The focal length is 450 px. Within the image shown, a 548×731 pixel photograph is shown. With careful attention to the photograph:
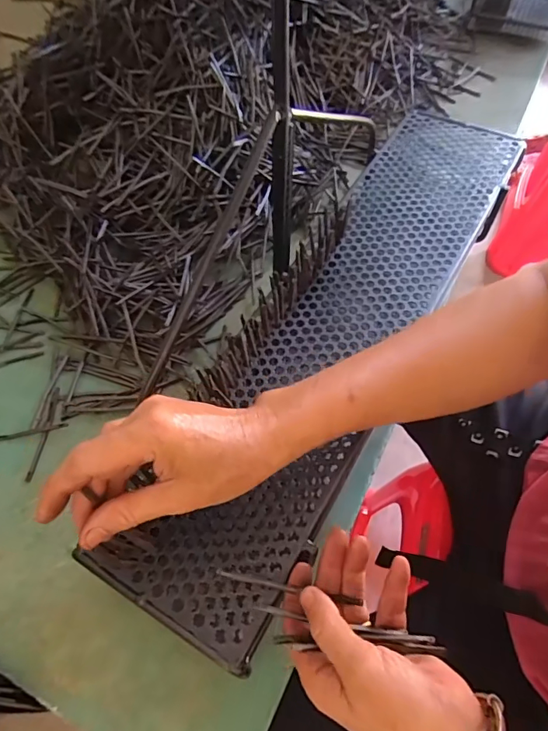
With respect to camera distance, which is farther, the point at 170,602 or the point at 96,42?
the point at 96,42

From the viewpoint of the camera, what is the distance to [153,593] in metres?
0.298

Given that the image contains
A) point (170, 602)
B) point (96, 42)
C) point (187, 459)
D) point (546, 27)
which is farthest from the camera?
point (546, 27)

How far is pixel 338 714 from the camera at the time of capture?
0.235m

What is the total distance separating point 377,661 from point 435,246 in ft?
1.205

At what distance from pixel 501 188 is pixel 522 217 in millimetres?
875

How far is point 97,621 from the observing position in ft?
1.191

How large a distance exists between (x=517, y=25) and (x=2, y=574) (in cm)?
110.7

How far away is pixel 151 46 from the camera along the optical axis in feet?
1.994

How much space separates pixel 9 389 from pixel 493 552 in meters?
0.501

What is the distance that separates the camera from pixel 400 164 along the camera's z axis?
52.7 cm

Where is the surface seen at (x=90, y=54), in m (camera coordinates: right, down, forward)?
(-0.239, -0.403, 0.606)

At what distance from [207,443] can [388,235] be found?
0.319 metres

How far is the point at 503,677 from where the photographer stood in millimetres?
374

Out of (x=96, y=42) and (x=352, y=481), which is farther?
(x=96, y=42)

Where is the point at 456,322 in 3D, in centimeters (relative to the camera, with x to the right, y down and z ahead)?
(12.1, -2.8, 30.3)

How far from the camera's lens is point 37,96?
2.012 ft

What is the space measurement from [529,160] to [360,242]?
152.8 cm

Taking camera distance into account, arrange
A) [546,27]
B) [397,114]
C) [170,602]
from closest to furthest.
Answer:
[170,602] → [397,114] → [546,27]

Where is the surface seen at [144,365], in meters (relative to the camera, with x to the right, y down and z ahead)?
(-0.136, 0.001, 0.478)

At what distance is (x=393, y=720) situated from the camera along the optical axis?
0.220 meters

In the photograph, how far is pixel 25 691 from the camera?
33.4cm

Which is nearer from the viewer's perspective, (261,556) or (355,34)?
(261,556)
